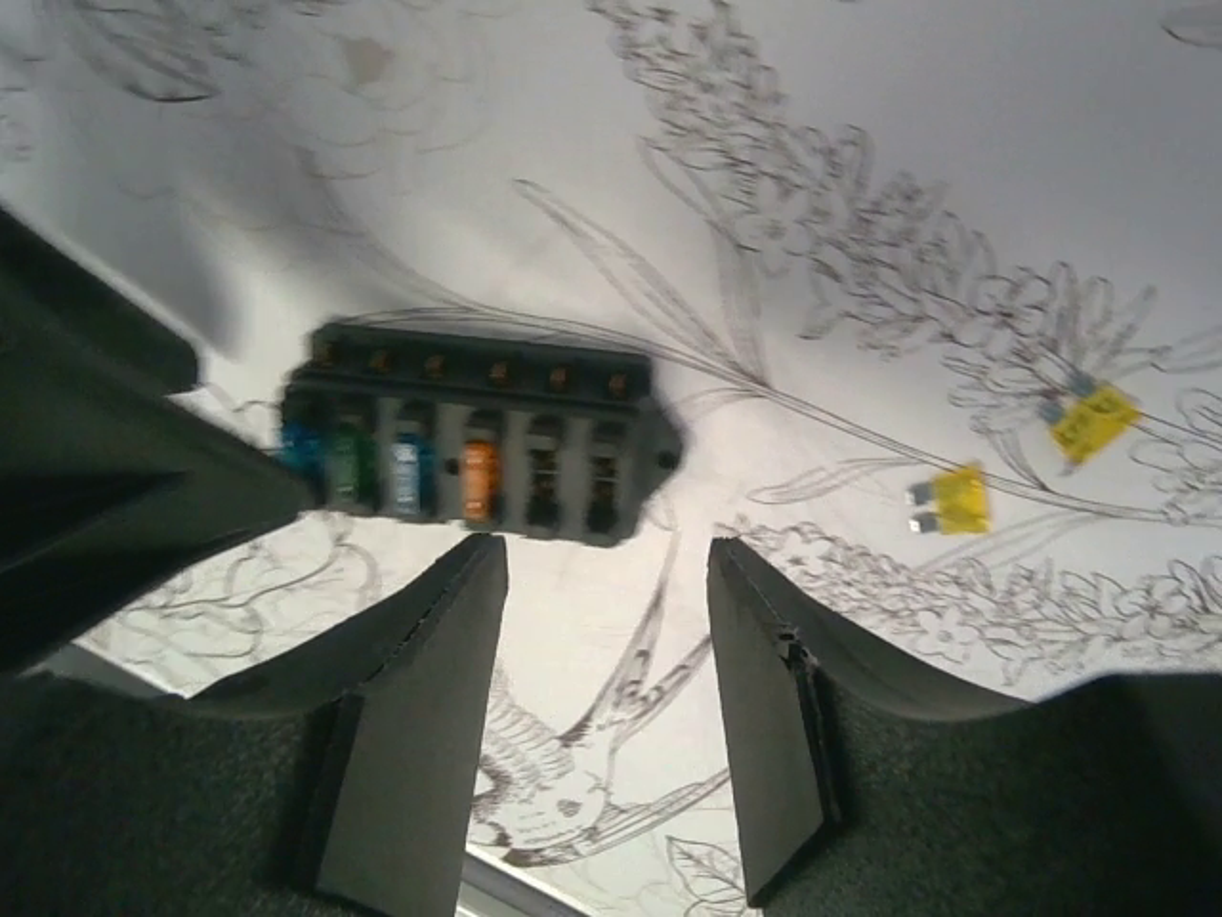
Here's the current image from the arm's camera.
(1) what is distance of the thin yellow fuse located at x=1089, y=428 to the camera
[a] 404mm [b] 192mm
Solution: [b]
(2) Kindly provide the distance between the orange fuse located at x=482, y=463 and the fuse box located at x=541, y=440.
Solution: 15mm.
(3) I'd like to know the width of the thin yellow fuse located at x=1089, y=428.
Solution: 13mm.
